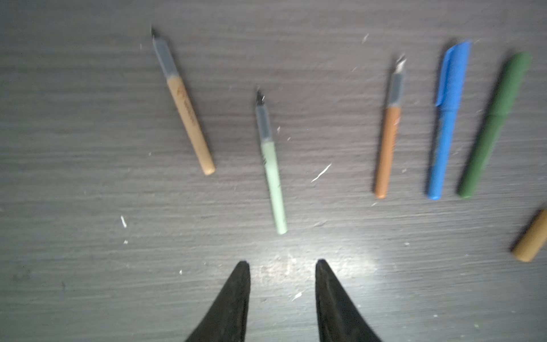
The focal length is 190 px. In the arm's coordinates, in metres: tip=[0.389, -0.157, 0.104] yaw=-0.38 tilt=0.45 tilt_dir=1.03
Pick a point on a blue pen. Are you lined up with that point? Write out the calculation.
Blue pen: at (456, 56)
Where the gripper would land: (271, 218)
Gap right in the image ≈ 0.169 m
Gap up in the image ≈ 0.140 m
Image right, in the arm's axes = (cos(yaw), sin(yaw)) = (cos(-0.38), sin(-0.38)) = (0.929, -0.371)
Image up, in the arm's axes = (-sin(yaw), cos(yaw)) = (0.371, 0.929)
Move = gap right × image right + gap up × image up = 0.169 × (0.929, -0.371) + 0.140 × (0.371, 0.929) = (0.209, 0.067) m
Target = tip + move = (0.389, -0.157) + (0.209, 0.067) = (0.598, -0.090) m
Length of the move = √(0.209² + 0.067²) = 0.219 m
Lined up (within 0.02 m)? 0.219 ≥ 0.02, so no
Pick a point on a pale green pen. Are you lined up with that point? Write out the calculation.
Pale green pen: at (263, 118)
Where the gripper would land: (271, 218)
Gap right in the image ≈ -0.008 m
Gap up in the image ≈ 0.087 m
Image right, in the arm's axes = (cos(yaw), sin(yaw)) = (cos(-0.38), sin(-0.38)) = (0.929, -0.371)
Image up, in the arm's axes = (-sin(yaw), cos(yaw)) = (0.371, 0.929)
Move = gap right × image right + gap up × image up = -0.008 × (0.929, -0.371) + 0.087 × (0.371, 0.929) = (0.025, 0.084) m
Target = tip + move = (0.389, -0.157) + (0.025, 0.084) = (0.414, -0.073) m
Length of the move = √(0.025² + 0.084²) = 0.088 m
Lined up (within 0.02 m)? 0.088 ≥ 0.02, so no
